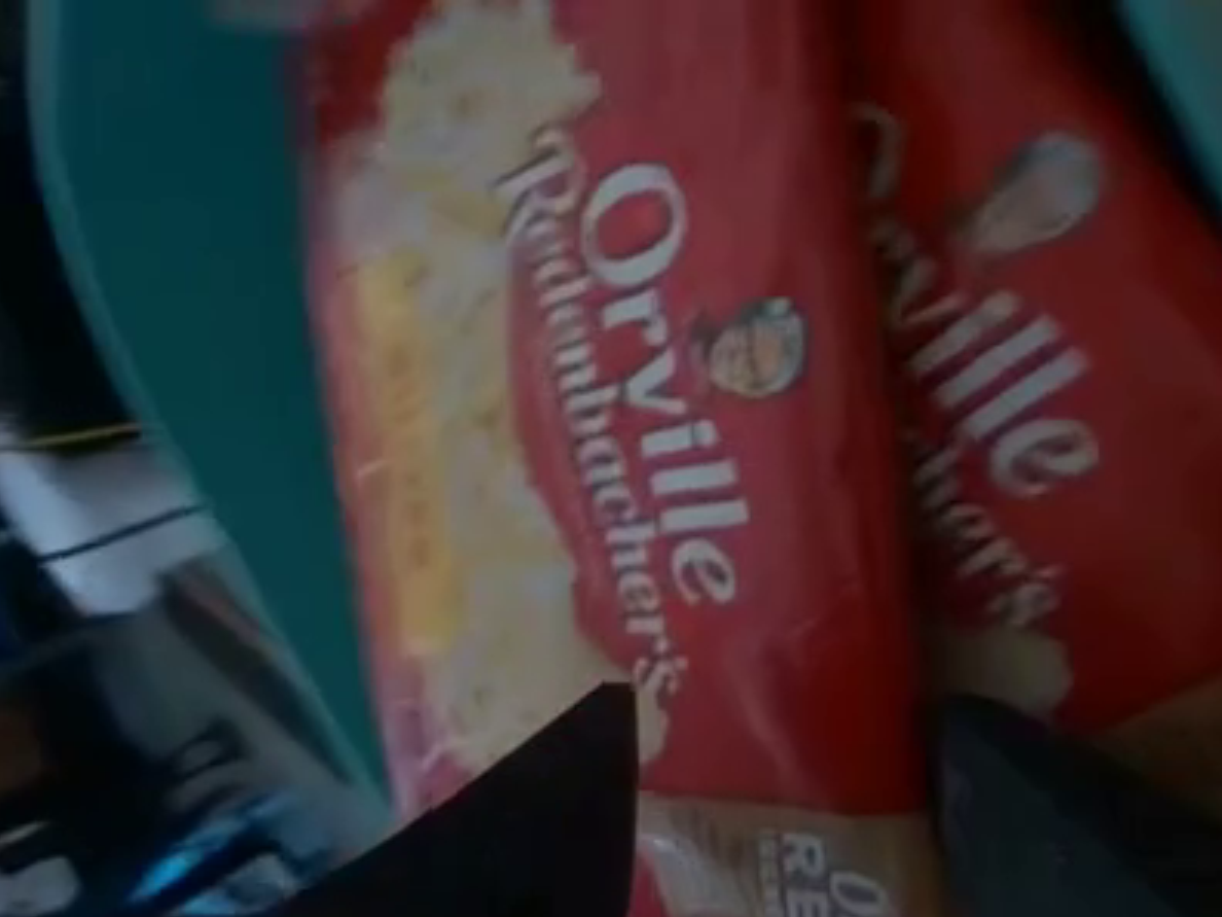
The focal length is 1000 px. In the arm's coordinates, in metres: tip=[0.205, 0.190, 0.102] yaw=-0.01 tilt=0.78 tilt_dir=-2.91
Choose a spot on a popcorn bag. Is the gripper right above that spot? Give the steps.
Popcorn bag: pixel (618, 467)
Where the gripper would land: (804, 739)
Error right in the image ≈ -0.026 m
Error up in the image ≈ 0.026 m
Image right, in the arm's axes = (cos(yaw), sin(yaw)) = (cos(-0.01), sin(-0.01)) = (1.000, -0.010)
Image up, in the arm's axes = (-sin(yaw), cos(yaw)) = (0.010, 1.000)
Move = error right × image right + error up × image up = -0.026 × (1.000, -0.010) + 0.026 × (0.010, 1.000) = (-0.026, 0.026) m
Goal = tip + move = (0.205, 0.190) + (-0.026, 0.026) = (0.179, 0.216) m
Length of the move = √((-0.026)² + 0.026²) = 0.037 m
Lined up (within 0.02 m)? 0.037 ≥ 0.02, so no
